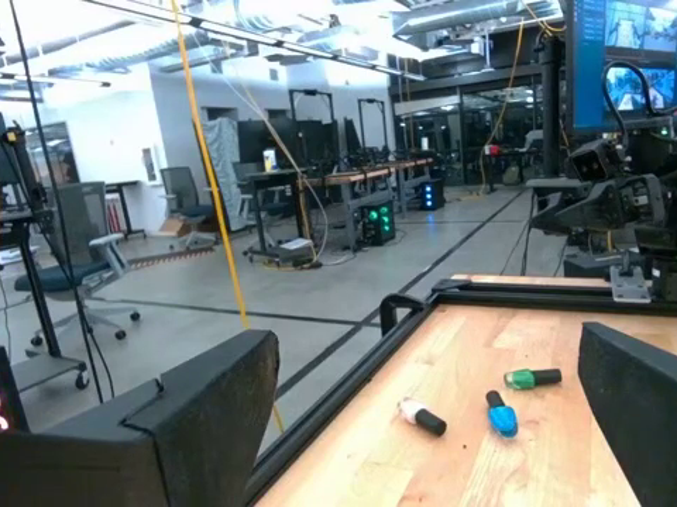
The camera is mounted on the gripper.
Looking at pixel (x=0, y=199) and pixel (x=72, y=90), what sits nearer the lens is pixel (x=0, y=199).
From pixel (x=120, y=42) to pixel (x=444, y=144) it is 4.40 m.
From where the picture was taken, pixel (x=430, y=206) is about 6.38 m away.
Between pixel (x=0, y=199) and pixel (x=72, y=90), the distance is 4.94 m.
